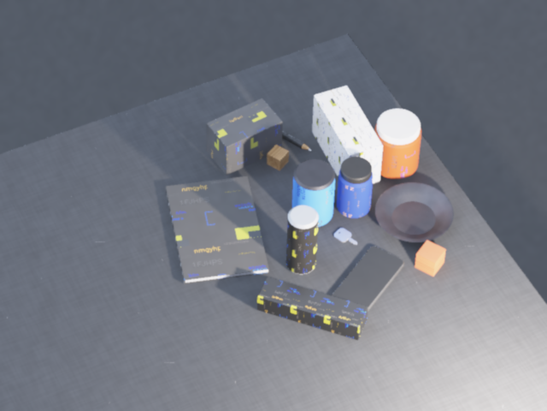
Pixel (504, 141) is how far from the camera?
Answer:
Estimated at 4.81 m.
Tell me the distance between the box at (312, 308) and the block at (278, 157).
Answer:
Straight line: 0.36 m.
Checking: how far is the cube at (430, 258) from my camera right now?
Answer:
Estimated at 3.68 m.
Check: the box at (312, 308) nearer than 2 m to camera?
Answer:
nope
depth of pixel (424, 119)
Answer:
About 4.85 m from the camera.
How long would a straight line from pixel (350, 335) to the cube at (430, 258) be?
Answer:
Best guess: 0.21 m.
